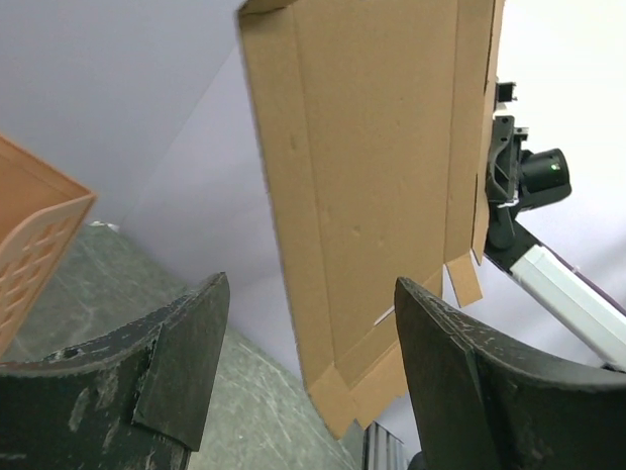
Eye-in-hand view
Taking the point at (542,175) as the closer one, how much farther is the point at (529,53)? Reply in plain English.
About 29.4 cm.
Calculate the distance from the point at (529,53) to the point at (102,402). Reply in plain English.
About 94.2 cm, straight-line.
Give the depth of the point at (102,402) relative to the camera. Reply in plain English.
Depth: 6.6 cm.
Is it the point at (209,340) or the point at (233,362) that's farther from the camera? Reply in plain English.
I think the point at (233,362).
